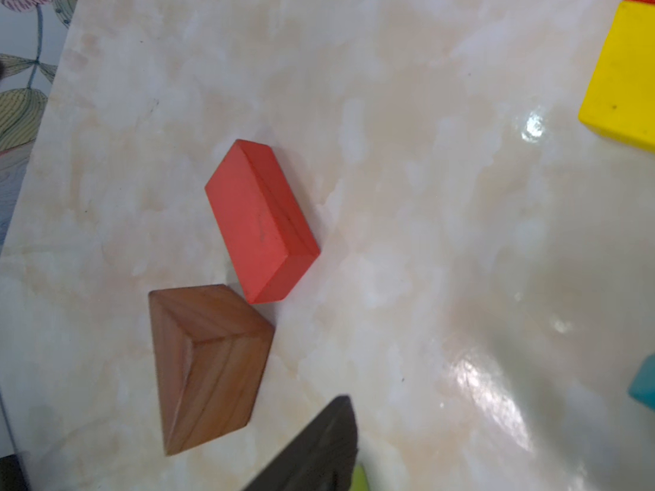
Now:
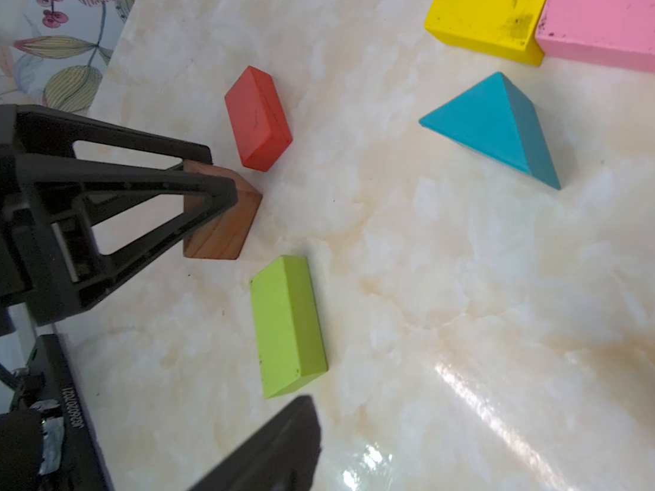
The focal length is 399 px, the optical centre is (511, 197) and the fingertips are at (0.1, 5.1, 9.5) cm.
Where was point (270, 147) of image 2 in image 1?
[286, 270]
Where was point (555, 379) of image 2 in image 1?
out of view
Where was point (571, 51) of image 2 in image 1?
out of view
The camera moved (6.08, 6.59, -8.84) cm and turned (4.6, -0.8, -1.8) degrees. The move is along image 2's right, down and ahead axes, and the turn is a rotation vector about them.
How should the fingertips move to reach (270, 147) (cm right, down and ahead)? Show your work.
In image 1: (286, 270)
Lens distortion: small
Corrected for the turn = (286, 270) rotated by (-4.6, 0.8, 1.8) degrees = (287, 296)
Parallax in y = 296 - 147 = 149 px
Pixels from centre = 296 - 197 = 99 px
Depth = (focal length * move down - pixels from centre * move ahead) / parallax = (399 * 6.59 - 99 * (-8.84)) / 149 = (2629.41 - (-875.16)) / 149 = 3504.57 / 149 = 23.5 cm
Right of the camera: about -14.2 cm
Down from the camera: about -2.7 cm
Offset = (right, down, depth) - fingertips = (-14.2, -2.7, 23.5) - (0.1, 5.1, 9.5) = (-14.3, -7.8, 14.0) cm
If I closed now, would that point be between the fingertips? no
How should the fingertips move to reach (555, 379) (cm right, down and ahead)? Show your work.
In image 1: out of view, so can't triangulate
Estimated depth: about 14.7 cm
Right of the camera: about 1.6 cm
Down from the camera: about 6.3 cm
Offset = (right, down, depth) - fingertips = (1.6, 6.3, 14.7) - (0.1, 5.1, 9.5) = (1.5, 1.2, 5.2) cm
If I closed now, would that point be between the fingertips? no
